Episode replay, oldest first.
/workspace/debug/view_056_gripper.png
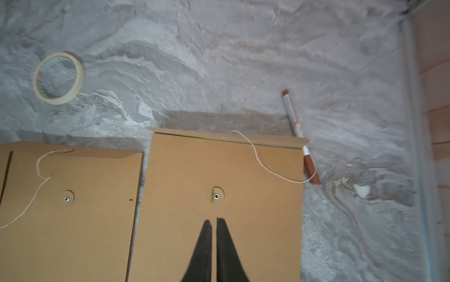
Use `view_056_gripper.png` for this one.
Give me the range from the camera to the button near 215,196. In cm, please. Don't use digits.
Twenty-four centimetres
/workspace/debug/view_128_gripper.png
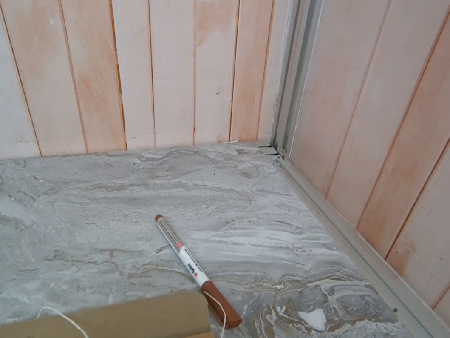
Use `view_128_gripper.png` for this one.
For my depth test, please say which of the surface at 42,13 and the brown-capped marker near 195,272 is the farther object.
The surface at 42,13
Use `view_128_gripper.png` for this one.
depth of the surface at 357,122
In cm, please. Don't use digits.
Thirty-nine centimetres
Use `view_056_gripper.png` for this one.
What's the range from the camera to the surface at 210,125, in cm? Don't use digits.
Twenty-six centimetres
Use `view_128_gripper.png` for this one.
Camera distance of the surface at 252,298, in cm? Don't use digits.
Twenty-three centimetres
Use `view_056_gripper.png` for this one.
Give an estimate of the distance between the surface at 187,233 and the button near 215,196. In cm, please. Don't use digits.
Seven centimetres
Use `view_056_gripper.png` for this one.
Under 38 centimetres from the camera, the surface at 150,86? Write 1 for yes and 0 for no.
1
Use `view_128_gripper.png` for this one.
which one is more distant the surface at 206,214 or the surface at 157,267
The surface at 206,214
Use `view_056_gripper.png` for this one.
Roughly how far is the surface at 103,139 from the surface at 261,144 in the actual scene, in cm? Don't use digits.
Twenty-seven centimetres
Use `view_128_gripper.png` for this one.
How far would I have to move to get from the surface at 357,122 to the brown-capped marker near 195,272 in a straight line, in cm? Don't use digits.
Twenty-nine centimetres
